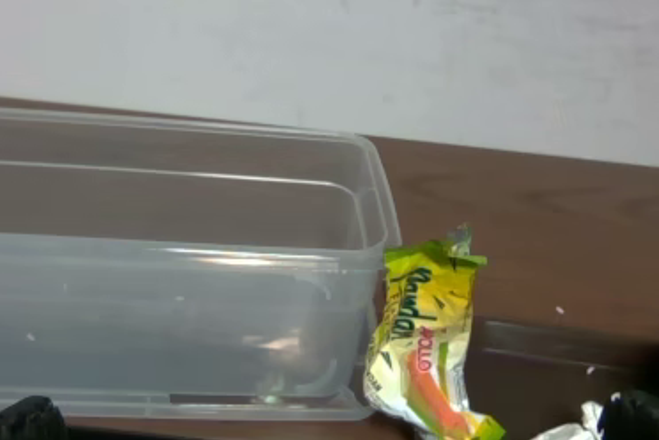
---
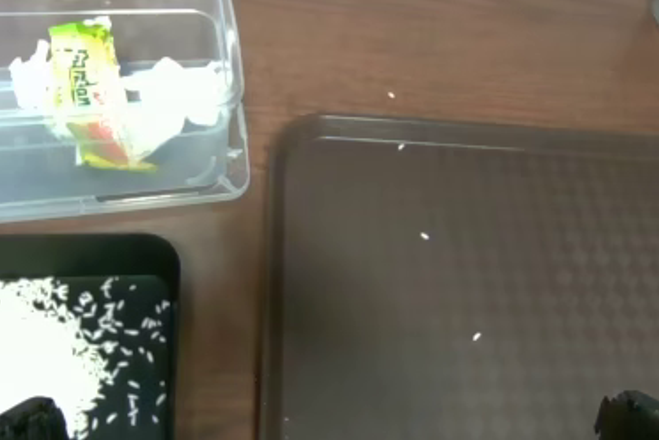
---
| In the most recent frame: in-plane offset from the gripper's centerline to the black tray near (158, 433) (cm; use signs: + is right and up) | [-10.0, -18.7] |
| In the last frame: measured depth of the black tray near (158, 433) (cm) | 33.6 |
